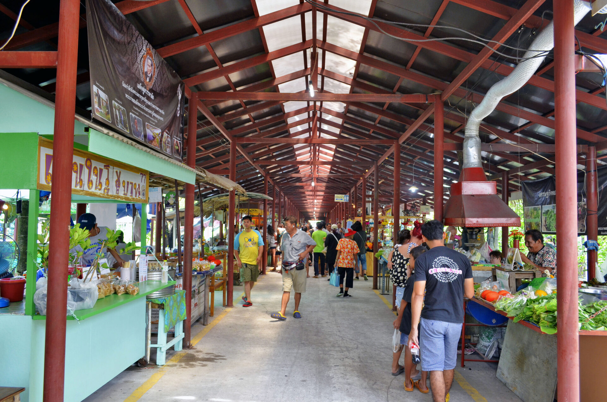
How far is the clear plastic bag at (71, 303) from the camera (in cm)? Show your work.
Edges: (34, 302), (75, 302)
True size ≈ 34.6 cm
Size in pixels = 75 - 34 = 41 px
Focal length ≈ 400 px
Depth = focal length * true size / size in pixels = 400 * 34.6 / 41 = 337.6 cm
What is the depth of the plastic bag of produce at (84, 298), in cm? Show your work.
Edges: (69, 293), (97, 293)
True size ≈ 25.3 cm
Size in pixels = 97 - 69 = 28 px
Depth = focal length * true size / size in pixels = 400 * 25.3 / 28 = 361.4 cm
